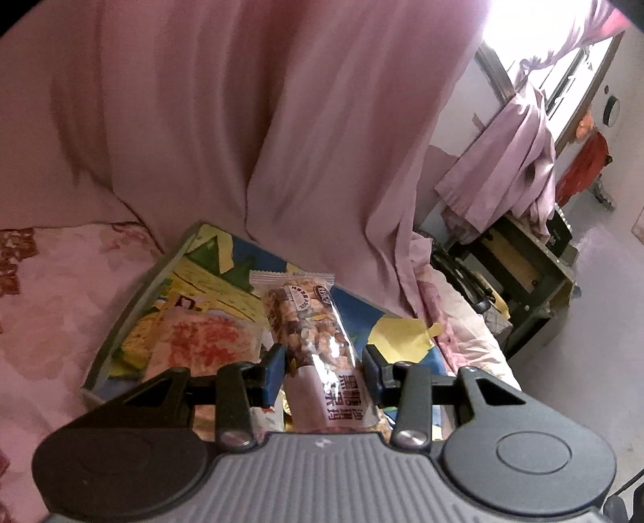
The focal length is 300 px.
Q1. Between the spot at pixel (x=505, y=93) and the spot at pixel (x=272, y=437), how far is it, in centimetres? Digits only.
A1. 87.8

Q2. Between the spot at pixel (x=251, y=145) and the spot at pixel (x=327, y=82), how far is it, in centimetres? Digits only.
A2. 14.1

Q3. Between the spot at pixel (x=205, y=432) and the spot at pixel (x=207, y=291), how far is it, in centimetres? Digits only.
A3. 17.6

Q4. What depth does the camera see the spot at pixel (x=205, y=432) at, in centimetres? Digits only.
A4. 14.5

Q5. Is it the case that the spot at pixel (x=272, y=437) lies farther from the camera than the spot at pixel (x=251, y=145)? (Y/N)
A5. N

